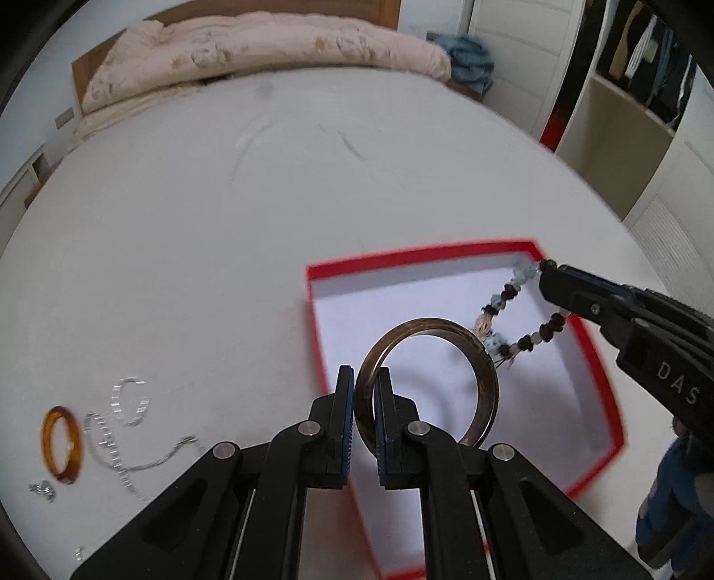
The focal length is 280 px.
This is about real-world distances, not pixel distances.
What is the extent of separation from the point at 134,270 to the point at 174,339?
0.371 feet

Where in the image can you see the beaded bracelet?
[504,304]

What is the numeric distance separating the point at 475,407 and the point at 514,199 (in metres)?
0.306

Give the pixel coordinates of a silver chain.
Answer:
(116, 454)

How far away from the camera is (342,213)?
0.270 m

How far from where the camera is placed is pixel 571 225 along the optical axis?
32.3cm

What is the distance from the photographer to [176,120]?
462 mm

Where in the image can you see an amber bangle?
[60, 444]

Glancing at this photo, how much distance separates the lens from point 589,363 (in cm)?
16.0

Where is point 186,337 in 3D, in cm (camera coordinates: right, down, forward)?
(-13.8, 2.8, 18.3)

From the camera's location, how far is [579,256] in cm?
28.3

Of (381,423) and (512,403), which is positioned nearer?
(381,423)

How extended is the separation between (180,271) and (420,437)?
0.246 metres

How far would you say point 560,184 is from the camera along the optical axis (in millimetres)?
401

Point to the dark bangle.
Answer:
(486,393)

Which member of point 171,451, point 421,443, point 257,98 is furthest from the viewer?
point 257,98

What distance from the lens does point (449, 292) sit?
0.712 feet

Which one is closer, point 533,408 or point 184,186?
point 533,408

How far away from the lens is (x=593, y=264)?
0.916 feet

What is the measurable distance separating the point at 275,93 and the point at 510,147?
599 millimetres

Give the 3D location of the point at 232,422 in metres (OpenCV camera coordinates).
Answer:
(-0.086, 0.080, 0.155)

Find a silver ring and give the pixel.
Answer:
[132, 399]

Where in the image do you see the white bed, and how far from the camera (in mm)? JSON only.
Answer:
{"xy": [312, 178], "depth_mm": 305}
